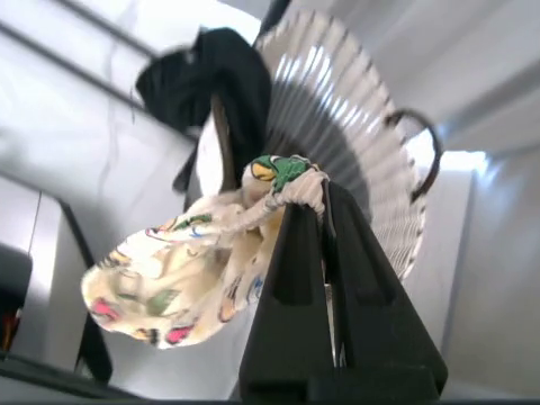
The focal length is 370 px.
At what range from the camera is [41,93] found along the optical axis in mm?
852

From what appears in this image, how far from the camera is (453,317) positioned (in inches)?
43.45

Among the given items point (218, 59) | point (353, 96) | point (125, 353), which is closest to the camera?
point (218, 59)

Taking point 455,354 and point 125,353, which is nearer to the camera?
point 125,353

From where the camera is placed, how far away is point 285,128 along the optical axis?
0.867m

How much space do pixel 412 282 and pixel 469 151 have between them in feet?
1.520

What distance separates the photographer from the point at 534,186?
3.537 feet

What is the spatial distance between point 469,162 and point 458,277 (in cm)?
42.1

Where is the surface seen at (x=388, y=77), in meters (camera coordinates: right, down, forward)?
(0.319, -0.337, 0.959)

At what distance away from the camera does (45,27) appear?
2.906 feet

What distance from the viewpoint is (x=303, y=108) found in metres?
0.789

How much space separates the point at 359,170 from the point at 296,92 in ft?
0.686

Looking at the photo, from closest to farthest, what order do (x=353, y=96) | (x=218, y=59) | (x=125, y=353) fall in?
(x=218, y=59), (x=353, y=96), (x=125, y=353)

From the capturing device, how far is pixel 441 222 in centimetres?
117.9

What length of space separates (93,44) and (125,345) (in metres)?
0.722

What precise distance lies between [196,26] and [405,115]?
2.337 ft

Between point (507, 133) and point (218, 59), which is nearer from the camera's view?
point (218, 59)

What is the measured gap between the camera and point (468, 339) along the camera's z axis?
1031 mm

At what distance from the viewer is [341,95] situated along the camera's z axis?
26.93 inches

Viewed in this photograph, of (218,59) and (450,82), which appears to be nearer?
(218,59)

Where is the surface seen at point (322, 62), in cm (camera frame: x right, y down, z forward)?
(9.8, -26.0, 67.1)

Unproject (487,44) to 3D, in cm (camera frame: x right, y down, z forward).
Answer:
(48.9, -35.6, 78.7)

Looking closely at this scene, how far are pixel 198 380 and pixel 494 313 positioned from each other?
32.51 inches
